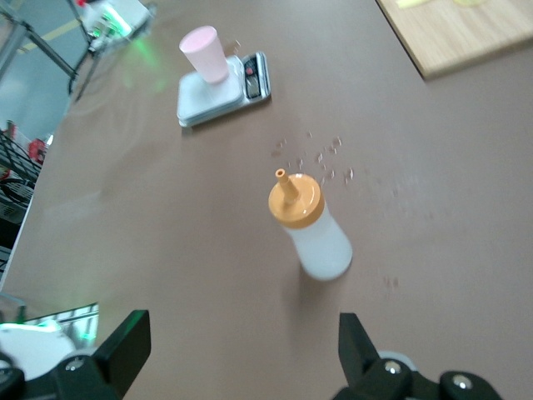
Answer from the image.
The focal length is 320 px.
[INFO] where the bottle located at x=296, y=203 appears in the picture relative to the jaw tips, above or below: above
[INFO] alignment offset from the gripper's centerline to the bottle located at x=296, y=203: right 39 millimeters; up 41 millimeters
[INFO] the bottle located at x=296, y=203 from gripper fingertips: 156 millimeters
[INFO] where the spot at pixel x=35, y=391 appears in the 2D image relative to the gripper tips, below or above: below
